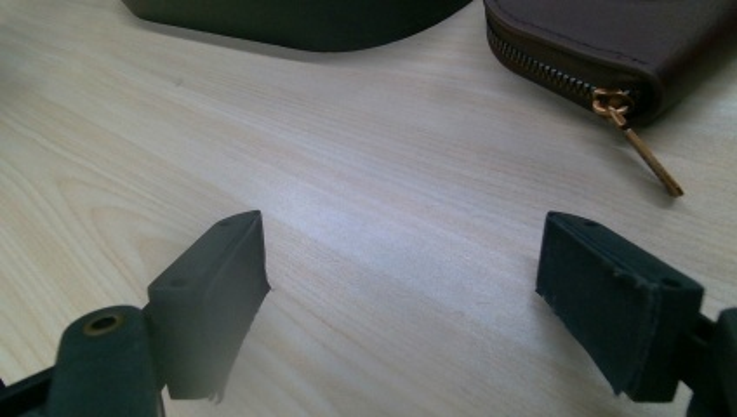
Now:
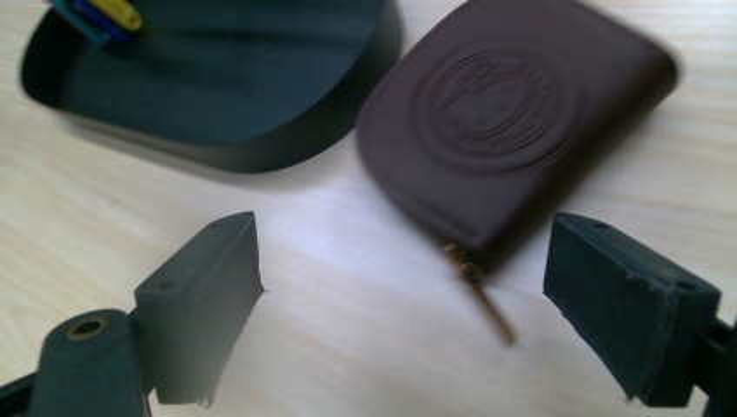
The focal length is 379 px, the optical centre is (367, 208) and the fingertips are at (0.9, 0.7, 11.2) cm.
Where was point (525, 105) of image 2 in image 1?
out of view
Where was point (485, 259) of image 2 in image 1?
[657, 95]
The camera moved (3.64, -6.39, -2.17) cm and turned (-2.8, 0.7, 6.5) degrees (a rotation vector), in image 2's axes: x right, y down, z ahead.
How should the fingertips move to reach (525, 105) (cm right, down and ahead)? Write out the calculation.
Same point in image 1: out of view, so can't triangulate
Estimated depth ≈ 13.5 cm
Right of the camera = (x - centre x) · depth / focal length = (525 - 367) · 13.5 / 379 = 5.6 cm
Down from the camera = (y - centre y) · depth / focal length = (105 - 208) · 13.5 / 379 = -3.7 cm
From the fingertips = (right, down, depth) - fingertips = (5.6, -3.7, 13.5) - (0.9, 0.7, 11.2) = (4.7, -4.4, 2.3) cm
Is that point where the fingertips would close? no
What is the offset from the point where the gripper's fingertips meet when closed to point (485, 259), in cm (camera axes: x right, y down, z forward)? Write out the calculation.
Same point in image 1: (657, 95)
Lens distortion: small
Corrected for the turn = (657, 95) rotated by (2.8, -0.7, -6.5) degrees = (639, 43)
Parallax in y = 43 - 259 = -216 px
Pixels from centre = 43 - 208 = -165 px
Depth = (focal length · move down - pixels from centre · move ahead) / parallax = (379 · (-6.39) - (-165) · (-2.17)) / (-216) = (-2421.81 - 358.05) / (-216) = -2779.86 / (-216) = 12.9 cm
Right of the camera = (x - centre x) · depth / focal length = (485 - 367) · 12.9 / 379 = 4.0 cm
Down from the camera = (y - centre y) · depth / focal length = (259 - 208) · 12.9 / 379 = 1.7 cm
From the fingertips = (right, down, depth) - fingertips = (4.0, 1.7, 12.9) - (0.9, 0.7, 11.2) = (3.1, 1.0, 1.7) cm
Is that point where the fingertips would close? maybe
